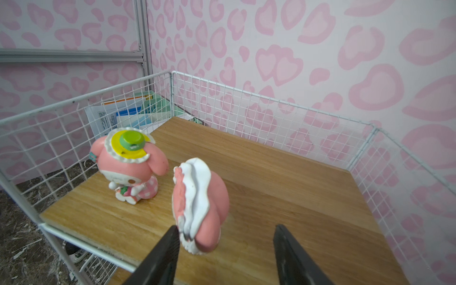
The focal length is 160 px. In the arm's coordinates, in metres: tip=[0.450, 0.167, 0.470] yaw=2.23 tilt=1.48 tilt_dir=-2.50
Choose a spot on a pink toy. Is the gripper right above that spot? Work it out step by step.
Pink toy: pixel (200, 204)
Going straight down, the gripper lands at: (217, 265)
Error right in the picture ≈ -0.019 m
Error up in the picture ≈ 0.003 m
Picture right, in the arm's axes = (cos(yaw), sin(yaw)) = (cos(2.23), sin(2.23)) = (-0.612, 0.790)
Picture up, in the arm's axes = (-sin(yaw), cos(yaw)) = (-0.790, -0.612)
Move = error right × picture right + error up × picture up = -0.019 × (-0.612, 0.790) + 0.003 × (-0.790, -0.612) = (0.009, -0.017) m
New position = tip + move = (0.450, 0.167) + (0.009, -0.017) = (0.459, 0.150) m
Length of the move = √(0.009² + (-0.017)²) = 0.019 m
Lined up (within 0.02 m)? 0.019 < 0.02, so yes
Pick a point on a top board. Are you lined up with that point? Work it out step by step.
Top board: pixel (283, 172)
Going straight down, the gripper lands at: (217, 265)
Error right in the picture ≈ 0.080 m
Error up in the picture ≈ 0.104 m
Picture right, in the arm's axes = (cos(yaw), sin(yaw)) = (cos(2.23), sin(2.23)) = (-0.612, 0.790)
Picture up, in the arm's axes = (-sin(yaw), cos(yaw)) = (-0.790, -0.612)
Move = error right × picture right + error up × picture up = 0.080 × (-0.612, 0.790) + 0.104 × (-0.790, -0.612) = (-0.131, 0.000) m
New position = tip + move = (0.450, 0.167) + (-0.131, 0.000) = (0.319, 0.167) m
Length of the move = √((-0.131)² + 0.000²) = 0.131 m
Lined up (within 0.02 m)? 0.131 ≥ 0.02, so no
